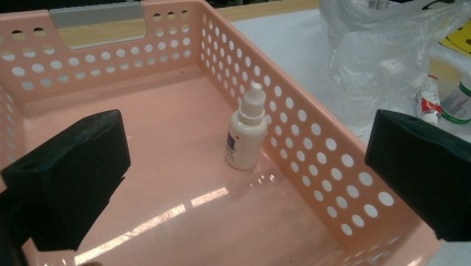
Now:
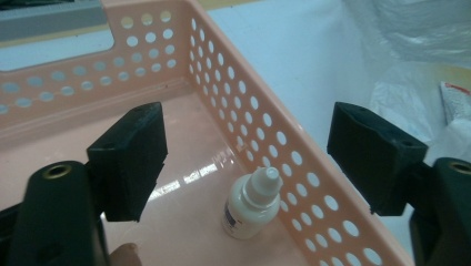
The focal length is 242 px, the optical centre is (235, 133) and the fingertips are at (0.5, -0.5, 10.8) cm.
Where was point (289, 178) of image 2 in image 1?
[275, 113]
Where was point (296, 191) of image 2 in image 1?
[280, 121]
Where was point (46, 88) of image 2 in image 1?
[96, 64]
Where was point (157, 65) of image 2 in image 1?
[176, 54]
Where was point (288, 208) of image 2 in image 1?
[276, 142]
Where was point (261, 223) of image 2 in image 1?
[255, 137]
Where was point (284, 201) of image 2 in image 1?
[273, 136]
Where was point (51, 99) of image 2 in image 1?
[99, 74]
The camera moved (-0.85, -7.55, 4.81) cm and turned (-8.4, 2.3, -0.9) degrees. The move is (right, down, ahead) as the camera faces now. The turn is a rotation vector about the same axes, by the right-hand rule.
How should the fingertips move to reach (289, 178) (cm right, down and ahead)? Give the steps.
Match in image 1: (275, 113)
Lens distortion: small
With the camera's turn undone = (275, 113) rotated by (8.4, -2.3, 0.9) degrees = (266, 77)
Parallax in y = 77 − 178 = -101 px
Pixels from centre = 77 − 133 = -56 px
Depth = (focal length × move down − pixels from centre × move ahead) ÷ parallax = (242 × (-7.55) − (-56) × 4.81) ÷ (-101) = (-1827.1 − (-269.36)) ÷ (-101) = -1557.74 ÷ (-101) = 15.4 cm
Right of the camera = (x − centre x) × depth ÷ focal length = (289 − 235) × 15.4 ÷ 242 = 3.4 cm
Down from the camera = (y − centre y) × depth ÷ focal length = (178 − 133) × 15.4 ÷ 242 = 2.9 cm
From the fingertips = (right, down, depth) − fingertips = (3.4, 2.9, 15.4) − (0.5, -0.5, 10.8) = (2.9, 3.4, 4.6) cm
Between the fingers? no
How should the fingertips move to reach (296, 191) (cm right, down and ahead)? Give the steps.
Match in image 1: (280, 121)
Lens distortion: small
With the camera's turn undone = (280, 121) rotated by (8.4, -2.3, 0.9) degrees = (271, 86)
Parallax in y = 86 − 191 = -105 px
Pixels from centre = 86 − 133 = -47 px
Depth = (focal length × move down − pixels from centre × move ahead) ÷ parallax = (242 × (-7.55) − (-47) × 4.81) ÷ (-105) = (-1827.1 − (-226.07)) ÷ (-105) = -1601.03 ÷ (-105) = 15.2 cm
Right of the camera = (x − centre x) × depth ÷ focal length = (296 − 235) × 15.2 ÷ 242 = 3.8 cm
Down from the camera = (y − centre y) × depth ÷ focal length = (191 − 133) × 15.2 ÷ 242 = 3.6 cm
From the fingertips = (right, down, depth) − fingertips = (3.8, 3.6, 15.2) − (0.5, -0.5, 10.8) = (3.3, 4.1, 4.4) cm
Between the fingers? no
